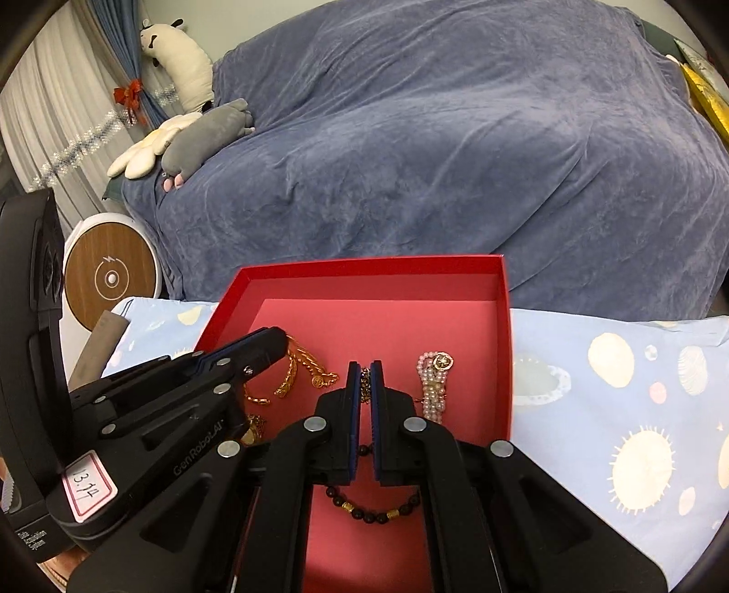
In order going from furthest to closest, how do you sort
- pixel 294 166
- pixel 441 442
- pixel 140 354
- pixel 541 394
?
1. pixel 294 166
2. pixel 140 354
3. pixel 541 394
4. pixel 441 442

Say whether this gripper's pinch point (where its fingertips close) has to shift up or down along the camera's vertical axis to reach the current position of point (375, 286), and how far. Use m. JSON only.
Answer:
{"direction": "up", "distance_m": 0.044}

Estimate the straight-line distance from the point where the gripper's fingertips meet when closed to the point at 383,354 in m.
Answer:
0.084

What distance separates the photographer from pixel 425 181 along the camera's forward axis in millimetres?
536

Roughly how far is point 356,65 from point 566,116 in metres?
0.661

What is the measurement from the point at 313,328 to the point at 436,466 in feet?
0.655

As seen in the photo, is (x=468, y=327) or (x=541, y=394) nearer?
(x=541, y=394)

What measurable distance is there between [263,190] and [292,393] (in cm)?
61.7

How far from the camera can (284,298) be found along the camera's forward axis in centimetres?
28.1

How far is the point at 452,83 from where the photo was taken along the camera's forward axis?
619mm

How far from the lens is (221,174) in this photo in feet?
2.350

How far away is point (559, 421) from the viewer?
0.139 meters

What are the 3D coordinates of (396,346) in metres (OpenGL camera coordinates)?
(0.024, -0.039, -0.213)

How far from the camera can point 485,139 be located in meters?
0.452

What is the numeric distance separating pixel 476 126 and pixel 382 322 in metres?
0.480

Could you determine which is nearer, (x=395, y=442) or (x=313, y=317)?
(x=395, y=442)

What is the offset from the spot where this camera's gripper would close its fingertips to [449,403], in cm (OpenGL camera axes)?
(5.5, -3.5, -4.3)

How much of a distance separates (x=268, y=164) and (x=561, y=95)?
0.827 meters

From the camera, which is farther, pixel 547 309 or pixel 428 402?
pixel 547 309

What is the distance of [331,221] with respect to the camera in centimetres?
66.4

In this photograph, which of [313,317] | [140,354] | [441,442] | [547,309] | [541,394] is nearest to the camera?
[441,442]

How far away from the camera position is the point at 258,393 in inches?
8.64

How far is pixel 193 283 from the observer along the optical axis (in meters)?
1.008

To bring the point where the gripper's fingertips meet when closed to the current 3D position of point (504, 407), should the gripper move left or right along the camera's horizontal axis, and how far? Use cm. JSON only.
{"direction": "right", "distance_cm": 7.3}

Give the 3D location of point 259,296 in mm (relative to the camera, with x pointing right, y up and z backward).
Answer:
(-113, 0, -285)

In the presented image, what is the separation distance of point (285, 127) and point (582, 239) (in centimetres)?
93.1

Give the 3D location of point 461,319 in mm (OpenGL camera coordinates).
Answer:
(75, -18, -209)
